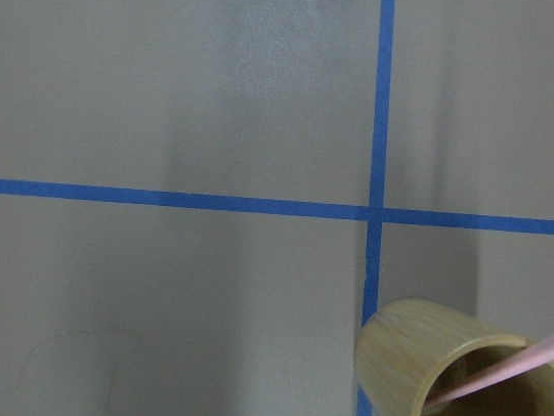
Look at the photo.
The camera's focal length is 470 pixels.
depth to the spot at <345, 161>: 33.0 cm.
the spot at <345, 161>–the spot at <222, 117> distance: 9.1 cm.
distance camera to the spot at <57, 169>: 32.5 cm.
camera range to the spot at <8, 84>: 32.8 cm.
